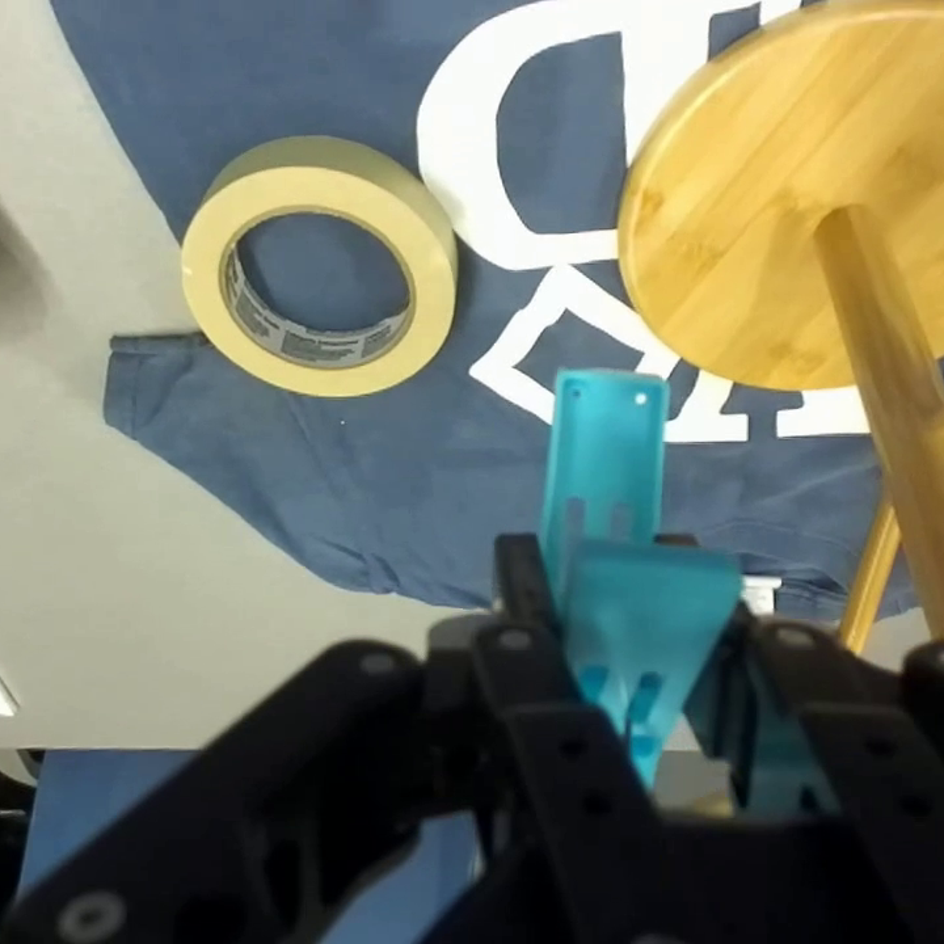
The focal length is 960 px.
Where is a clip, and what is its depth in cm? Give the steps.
Position in the image: (606, 459)
Edges: (594, 371), (677, 716)
Apparent size = sqrt((677 - 594)**2 + (716 - 371)**2) = 355 px
True size ~ 5.9 cm
Distance = focal length * true size / apparent size = 960 * 5.9 / 355 = 16.0 cm
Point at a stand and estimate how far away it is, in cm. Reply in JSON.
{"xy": [855, 197], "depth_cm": 34.6}
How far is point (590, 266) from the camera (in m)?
0.399
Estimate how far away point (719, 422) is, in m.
0.452
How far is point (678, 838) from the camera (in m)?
0.092
